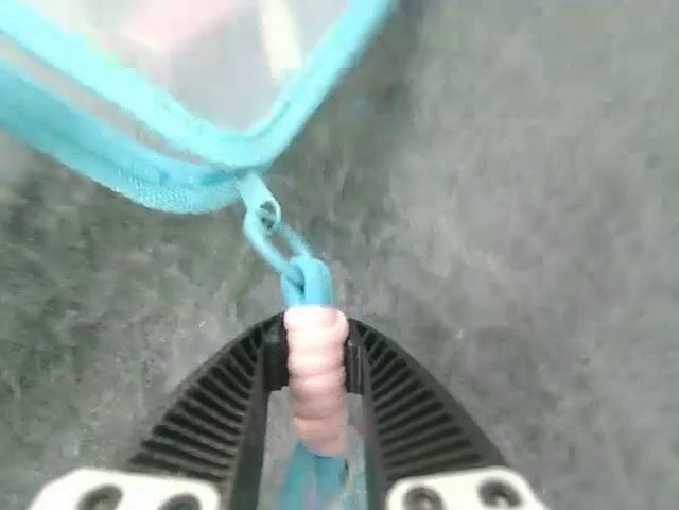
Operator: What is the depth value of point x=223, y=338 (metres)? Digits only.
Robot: 0.214
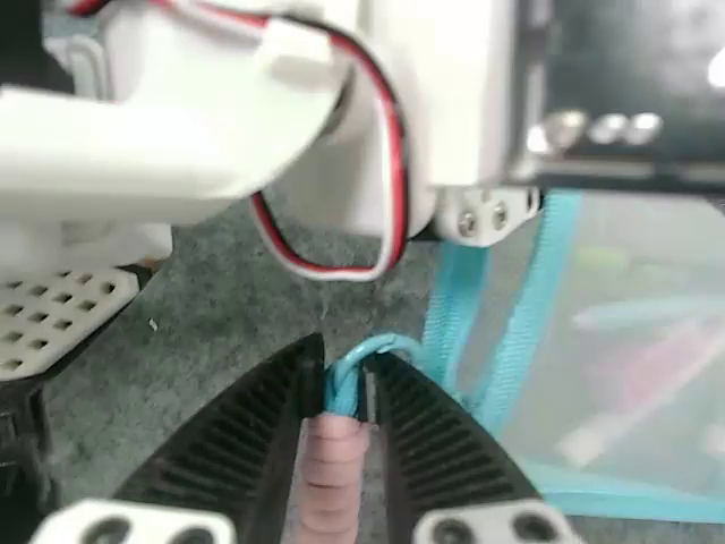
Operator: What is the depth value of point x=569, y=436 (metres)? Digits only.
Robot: 0.244
